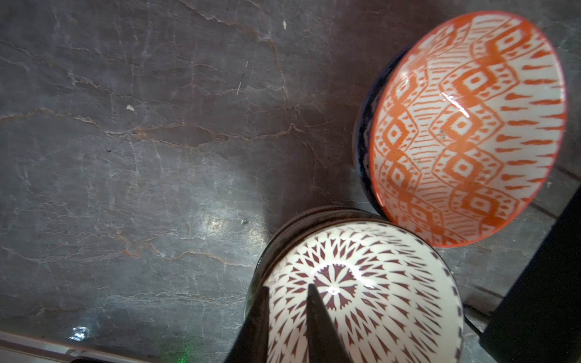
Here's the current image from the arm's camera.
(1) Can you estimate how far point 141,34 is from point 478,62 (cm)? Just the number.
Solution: 23.2
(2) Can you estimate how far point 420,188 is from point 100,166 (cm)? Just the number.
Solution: 25.9
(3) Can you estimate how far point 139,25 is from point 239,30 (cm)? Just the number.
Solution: 7.5
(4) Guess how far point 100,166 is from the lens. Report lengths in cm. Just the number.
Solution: 17.0
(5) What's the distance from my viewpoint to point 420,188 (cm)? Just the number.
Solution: 15.7
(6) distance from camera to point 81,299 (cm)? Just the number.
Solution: 19.0
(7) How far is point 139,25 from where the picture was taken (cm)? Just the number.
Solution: 15.4
